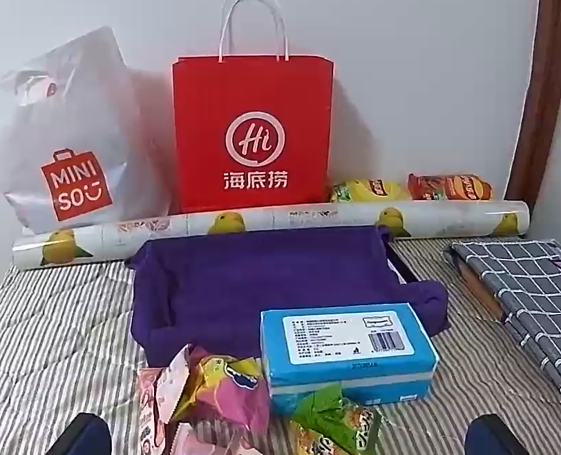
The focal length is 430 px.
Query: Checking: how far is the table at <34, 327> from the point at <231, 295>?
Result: 25.7 centimetres
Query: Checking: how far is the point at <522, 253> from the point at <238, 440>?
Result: 52.8 centimetres
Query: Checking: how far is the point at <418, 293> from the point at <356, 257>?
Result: 13.4 centimetres
